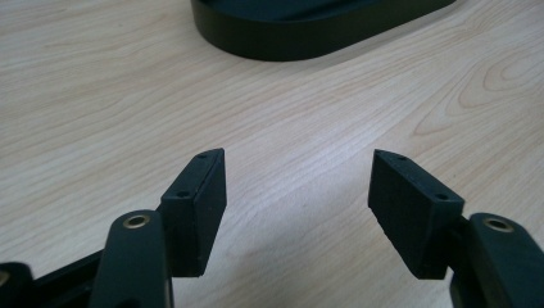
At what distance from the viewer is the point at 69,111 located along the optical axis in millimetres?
179

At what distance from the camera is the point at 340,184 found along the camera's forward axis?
0.486ft

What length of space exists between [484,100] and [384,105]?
0.070 m

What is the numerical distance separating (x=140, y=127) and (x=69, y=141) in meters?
0.041

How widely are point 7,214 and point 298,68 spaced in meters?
0.190

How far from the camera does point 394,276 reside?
0.398 feet

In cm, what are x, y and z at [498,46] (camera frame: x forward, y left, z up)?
(22.4, -18.4, 8.7)

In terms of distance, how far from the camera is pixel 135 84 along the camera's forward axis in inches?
7.67

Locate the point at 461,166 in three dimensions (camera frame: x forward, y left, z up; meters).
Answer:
(0.155, -0.106, -0.007)

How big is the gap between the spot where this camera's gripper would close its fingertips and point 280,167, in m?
0.041

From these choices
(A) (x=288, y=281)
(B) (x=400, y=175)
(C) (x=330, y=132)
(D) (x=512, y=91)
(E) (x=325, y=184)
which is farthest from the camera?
(D) (x=512, y=91)

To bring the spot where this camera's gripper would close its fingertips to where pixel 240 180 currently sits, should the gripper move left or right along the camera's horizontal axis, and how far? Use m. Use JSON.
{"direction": "left", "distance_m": 0.026}

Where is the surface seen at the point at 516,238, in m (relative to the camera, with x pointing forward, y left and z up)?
(0.059, -0.052, -0.018)

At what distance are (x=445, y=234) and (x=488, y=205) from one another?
0.098m

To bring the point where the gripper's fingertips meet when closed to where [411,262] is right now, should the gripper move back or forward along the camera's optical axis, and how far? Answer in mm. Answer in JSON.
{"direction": "back", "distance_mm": 37}

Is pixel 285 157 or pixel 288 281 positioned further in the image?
pixel 285 157

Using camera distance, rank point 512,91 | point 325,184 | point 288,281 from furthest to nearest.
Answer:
point 512,91
point 325,184
point 288,281

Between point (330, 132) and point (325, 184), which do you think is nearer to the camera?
point (325, 184)

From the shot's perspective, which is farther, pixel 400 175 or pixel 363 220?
pixel 363 220

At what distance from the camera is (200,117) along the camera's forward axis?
0.176 meters

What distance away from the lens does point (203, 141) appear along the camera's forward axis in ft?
0.539

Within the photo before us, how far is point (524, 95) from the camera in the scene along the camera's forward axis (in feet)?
0.620

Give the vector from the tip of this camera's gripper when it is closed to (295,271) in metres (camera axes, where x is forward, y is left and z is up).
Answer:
(0.009, -0.001, -0.044)

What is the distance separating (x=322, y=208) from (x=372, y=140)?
56 millimetres

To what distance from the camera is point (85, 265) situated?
0.062m

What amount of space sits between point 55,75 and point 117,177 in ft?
0.372

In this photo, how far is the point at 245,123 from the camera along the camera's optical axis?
17.3 centimetres
